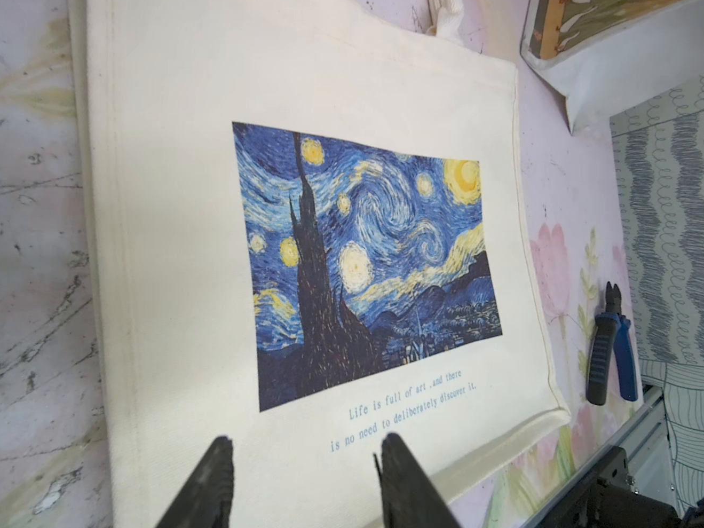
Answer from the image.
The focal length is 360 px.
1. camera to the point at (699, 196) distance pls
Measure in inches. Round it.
Maybe 24in.
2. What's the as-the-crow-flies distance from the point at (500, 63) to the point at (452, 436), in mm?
300mm or so.
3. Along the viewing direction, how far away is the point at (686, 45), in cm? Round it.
Depth: 41cm.
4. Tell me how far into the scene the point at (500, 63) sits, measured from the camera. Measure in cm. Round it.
Maybe 34cm.
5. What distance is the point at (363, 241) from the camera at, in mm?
238mm, roughly.
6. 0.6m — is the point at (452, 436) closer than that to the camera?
yes
